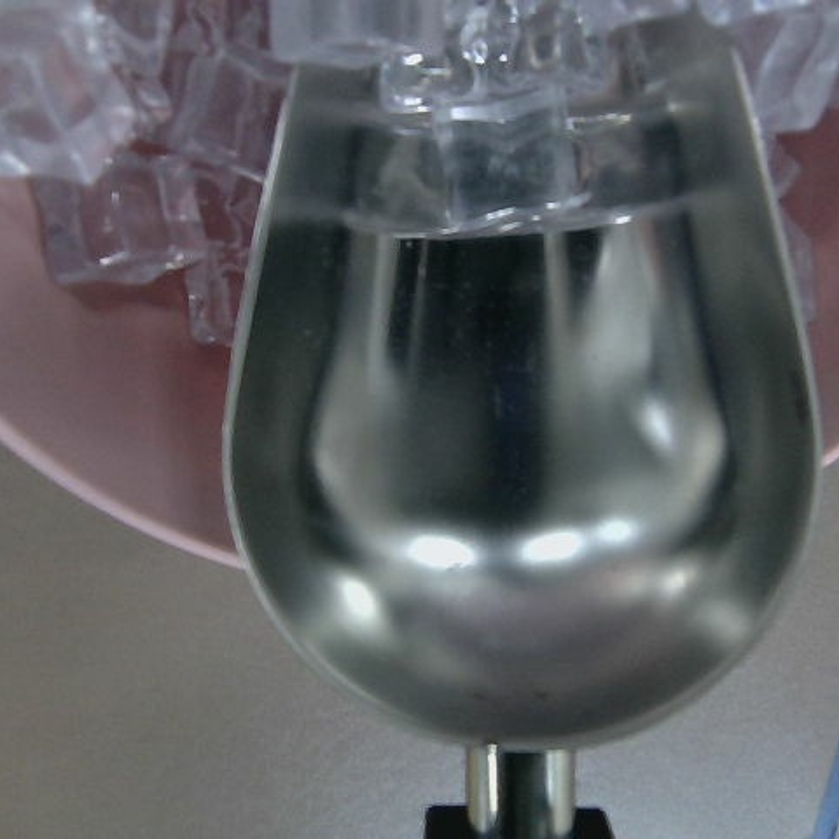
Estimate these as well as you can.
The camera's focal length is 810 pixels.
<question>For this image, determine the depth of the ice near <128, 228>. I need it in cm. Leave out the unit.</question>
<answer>15.6</answer>
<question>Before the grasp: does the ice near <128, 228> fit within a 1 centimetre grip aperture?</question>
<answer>No.</answer>
